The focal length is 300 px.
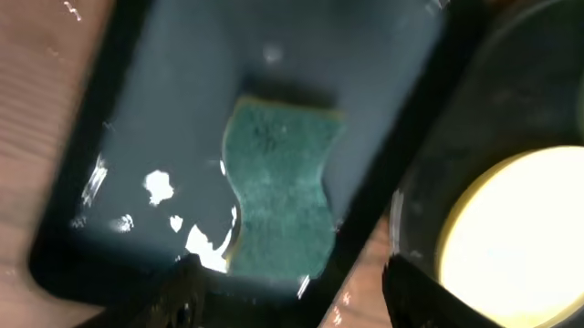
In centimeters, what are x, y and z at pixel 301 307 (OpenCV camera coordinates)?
(0.4, 11.3, 23.3)

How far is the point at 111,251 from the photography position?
20.1 cm

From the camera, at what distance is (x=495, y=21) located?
0.667 feet

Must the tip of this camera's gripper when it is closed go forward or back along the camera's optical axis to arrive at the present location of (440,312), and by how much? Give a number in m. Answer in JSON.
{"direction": "back", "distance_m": 0.034}

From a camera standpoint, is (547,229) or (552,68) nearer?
(552,68)

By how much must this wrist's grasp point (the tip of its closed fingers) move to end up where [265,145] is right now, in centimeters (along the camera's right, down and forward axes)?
(-1.7, -4.6, 8.2)

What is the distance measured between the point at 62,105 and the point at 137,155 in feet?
0.16

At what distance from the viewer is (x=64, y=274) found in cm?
18.7

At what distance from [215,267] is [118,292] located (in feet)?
0.22

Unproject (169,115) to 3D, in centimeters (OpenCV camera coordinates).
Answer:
(-7.9, -3.1, 18.4)

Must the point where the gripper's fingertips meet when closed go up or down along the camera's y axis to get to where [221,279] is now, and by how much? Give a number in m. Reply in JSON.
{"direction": "down", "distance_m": 0.053}

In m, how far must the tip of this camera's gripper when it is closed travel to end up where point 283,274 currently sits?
0.12

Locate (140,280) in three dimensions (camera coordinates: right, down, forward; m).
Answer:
(-0.112, 0.083, 0.211)

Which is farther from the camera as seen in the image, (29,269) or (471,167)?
(471,167)

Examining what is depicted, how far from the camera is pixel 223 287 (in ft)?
0.74

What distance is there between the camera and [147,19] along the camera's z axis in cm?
16.6

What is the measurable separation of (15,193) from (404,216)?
26.7cm

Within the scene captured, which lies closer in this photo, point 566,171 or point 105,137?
point 105,137

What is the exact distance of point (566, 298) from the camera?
298 mm

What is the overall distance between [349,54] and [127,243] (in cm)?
19.7

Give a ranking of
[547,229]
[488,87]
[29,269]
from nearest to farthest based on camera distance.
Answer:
[29,269], [488,87], [547,229]

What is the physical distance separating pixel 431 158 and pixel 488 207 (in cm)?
7.2

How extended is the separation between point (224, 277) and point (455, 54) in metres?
0.23

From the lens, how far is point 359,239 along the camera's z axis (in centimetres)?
21.2

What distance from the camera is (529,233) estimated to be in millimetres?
266

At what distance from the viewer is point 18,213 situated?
0.605 ft

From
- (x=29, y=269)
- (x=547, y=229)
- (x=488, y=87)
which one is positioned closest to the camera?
(x=29, y=269)
